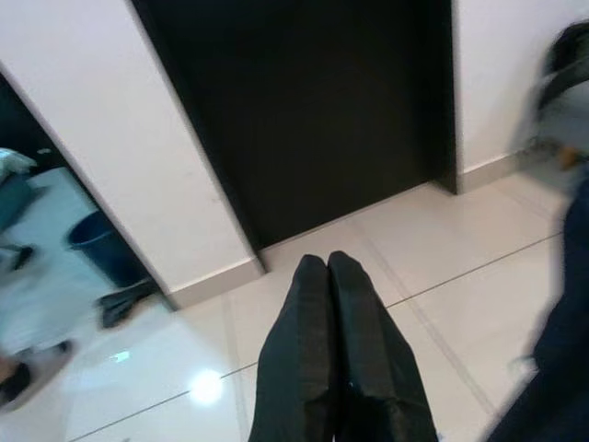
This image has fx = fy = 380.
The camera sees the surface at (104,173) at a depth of 97.9 cm.
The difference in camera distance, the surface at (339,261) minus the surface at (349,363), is 2.2 cm.
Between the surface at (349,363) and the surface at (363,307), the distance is 1.2 cm.
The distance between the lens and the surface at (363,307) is 7.3 cm.
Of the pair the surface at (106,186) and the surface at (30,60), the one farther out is the surface at (106,186).
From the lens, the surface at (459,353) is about 88.8 cm away.
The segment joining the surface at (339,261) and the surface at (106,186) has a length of 105.1 cm.
